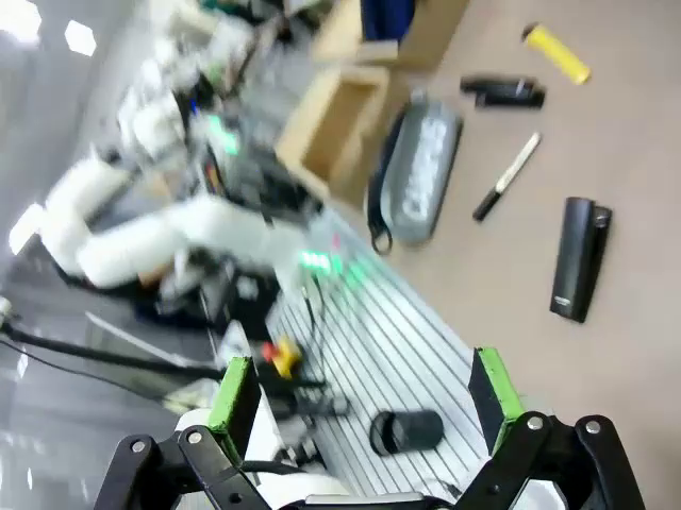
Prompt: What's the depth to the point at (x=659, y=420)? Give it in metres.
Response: 0.237 m

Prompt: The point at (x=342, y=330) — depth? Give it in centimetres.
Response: 90.1 cm

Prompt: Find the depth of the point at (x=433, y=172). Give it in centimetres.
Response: 53.4 cm

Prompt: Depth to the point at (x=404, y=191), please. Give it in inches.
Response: 21.1 in

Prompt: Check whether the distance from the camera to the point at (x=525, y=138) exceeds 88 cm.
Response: no

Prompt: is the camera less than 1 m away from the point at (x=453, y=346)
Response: yes

